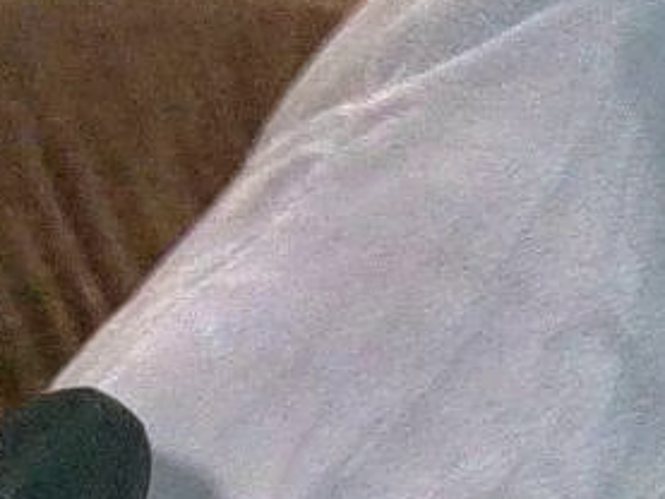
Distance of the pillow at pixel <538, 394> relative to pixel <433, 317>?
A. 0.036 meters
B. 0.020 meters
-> B
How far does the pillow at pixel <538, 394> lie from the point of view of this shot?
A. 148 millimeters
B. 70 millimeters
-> A
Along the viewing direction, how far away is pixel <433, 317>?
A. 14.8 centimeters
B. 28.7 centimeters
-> A
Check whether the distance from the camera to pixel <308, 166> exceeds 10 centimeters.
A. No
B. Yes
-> B
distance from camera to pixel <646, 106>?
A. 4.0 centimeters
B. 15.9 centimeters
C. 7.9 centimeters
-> B
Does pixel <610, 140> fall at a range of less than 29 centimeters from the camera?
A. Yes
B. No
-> A
